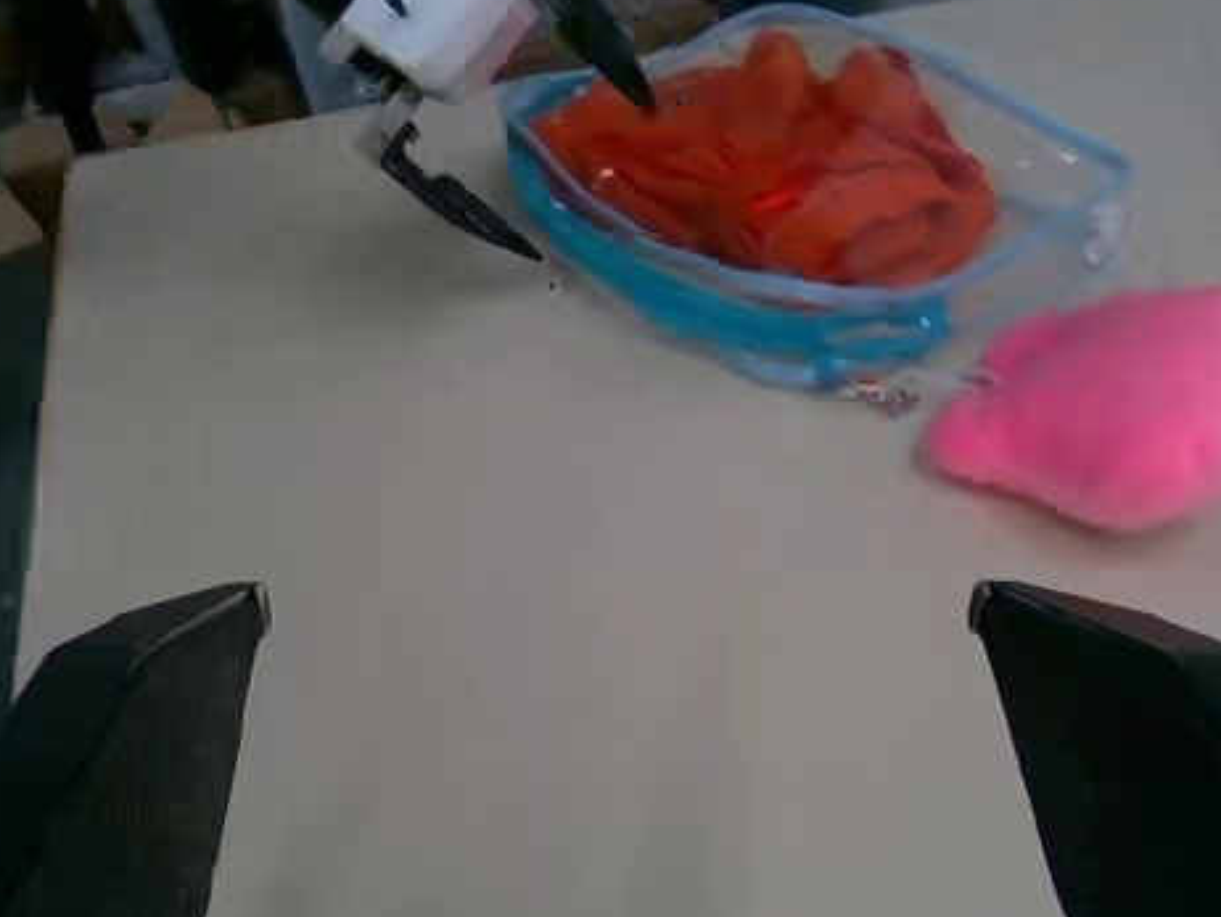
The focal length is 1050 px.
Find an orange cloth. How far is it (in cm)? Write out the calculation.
Location: (780, 170)
Edge pixels: (547, 115), (993, 188)
Apparent span = √((993 − 547)² + (188 − 115)²) = 452 px
Real span ≈ 19.8 cm
Depth = focal length × real span / apparent span = 1050 × 19.8 / 452 = 46.0 cm
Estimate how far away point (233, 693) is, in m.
0.095
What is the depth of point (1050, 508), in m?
0.319
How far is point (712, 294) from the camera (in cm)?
39.0
